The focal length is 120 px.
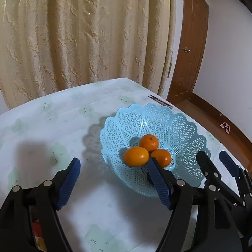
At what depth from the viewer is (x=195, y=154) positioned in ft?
0.704

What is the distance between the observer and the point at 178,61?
1.235 m

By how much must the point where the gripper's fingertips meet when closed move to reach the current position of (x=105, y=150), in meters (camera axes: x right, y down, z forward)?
(-0.020, 0.001, 0.055)

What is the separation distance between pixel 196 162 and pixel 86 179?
0.211 meters

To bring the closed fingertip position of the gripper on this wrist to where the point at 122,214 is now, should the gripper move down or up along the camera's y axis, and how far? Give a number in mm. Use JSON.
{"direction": "down", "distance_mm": 101}

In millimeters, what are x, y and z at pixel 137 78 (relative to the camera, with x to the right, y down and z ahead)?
(92, -352, 831)

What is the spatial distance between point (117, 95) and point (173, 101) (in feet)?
5.246

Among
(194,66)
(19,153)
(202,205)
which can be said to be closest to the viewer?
(202,205)

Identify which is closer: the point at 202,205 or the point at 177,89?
the point at 202,205

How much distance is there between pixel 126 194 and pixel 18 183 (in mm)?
215

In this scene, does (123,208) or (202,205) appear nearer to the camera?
(202,205)

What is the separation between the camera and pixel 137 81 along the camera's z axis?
84.6 centimetres

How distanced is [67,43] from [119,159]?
25.03 inches

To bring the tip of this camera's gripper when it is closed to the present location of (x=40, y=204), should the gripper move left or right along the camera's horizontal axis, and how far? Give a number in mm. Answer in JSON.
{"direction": "left", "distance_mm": 33}

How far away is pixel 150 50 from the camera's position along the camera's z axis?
0.746 metres

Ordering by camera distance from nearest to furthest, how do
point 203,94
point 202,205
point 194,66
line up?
1. point 202,205
2. point 194,66
3. point 203,94

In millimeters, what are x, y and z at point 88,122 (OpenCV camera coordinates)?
(-95, -10, 295)

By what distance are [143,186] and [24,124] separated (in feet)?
1.160

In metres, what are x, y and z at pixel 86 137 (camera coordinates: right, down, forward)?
(-0.087, 0.025, 0.259)

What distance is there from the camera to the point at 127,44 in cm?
60.7

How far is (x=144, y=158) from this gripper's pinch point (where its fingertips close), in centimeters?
8.5

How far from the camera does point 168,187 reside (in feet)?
0.233

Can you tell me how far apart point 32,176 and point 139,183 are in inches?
7.99

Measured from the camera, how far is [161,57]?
0.787 m

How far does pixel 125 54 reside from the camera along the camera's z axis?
0.655 m

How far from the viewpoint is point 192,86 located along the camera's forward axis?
6.480ft

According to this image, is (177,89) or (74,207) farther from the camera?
(177,89)
